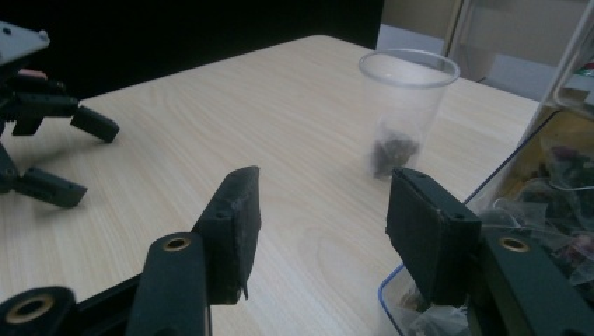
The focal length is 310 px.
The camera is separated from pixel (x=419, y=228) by 80 millimetres.
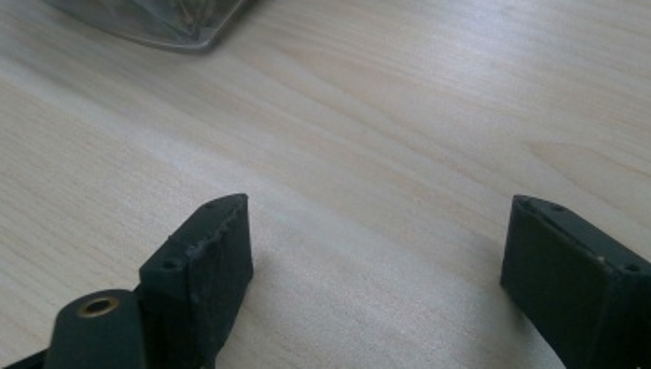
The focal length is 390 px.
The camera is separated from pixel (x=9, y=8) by 170 millimetres.
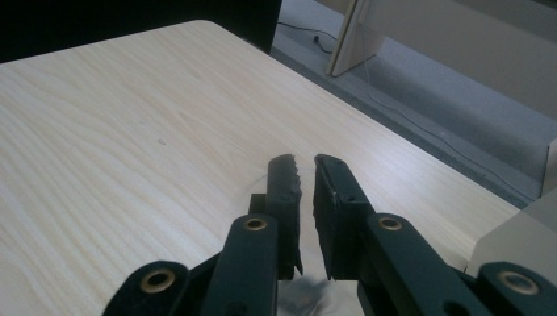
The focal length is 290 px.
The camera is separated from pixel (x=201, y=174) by 242 millimetres.
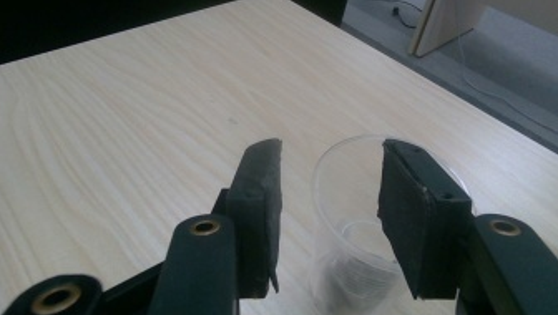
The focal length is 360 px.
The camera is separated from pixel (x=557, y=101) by 1463 millimetres.
